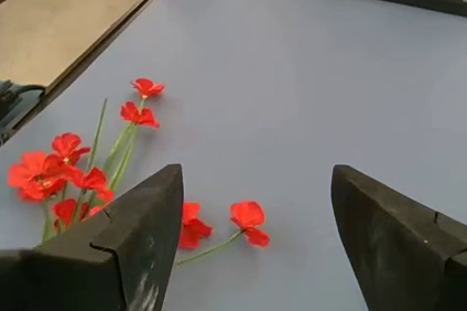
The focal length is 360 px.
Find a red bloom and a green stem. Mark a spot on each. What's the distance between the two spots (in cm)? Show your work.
Red bloom: at (247, 212), depth ≈ 24.6 cm
Green stem: at (213, 249), depth ≈ 24.6 cm
Gap in the image plane ≈ 3.5 cm
Depth gap = 24.6 − 24.6 = 0.0 cm
Straight-line distance = √(gap in the image plane² + depth gap²) = √(3.5² + 0.0²) = 3.5 cm
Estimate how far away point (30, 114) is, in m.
0.327
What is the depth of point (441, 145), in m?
0.322
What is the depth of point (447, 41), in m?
0.432
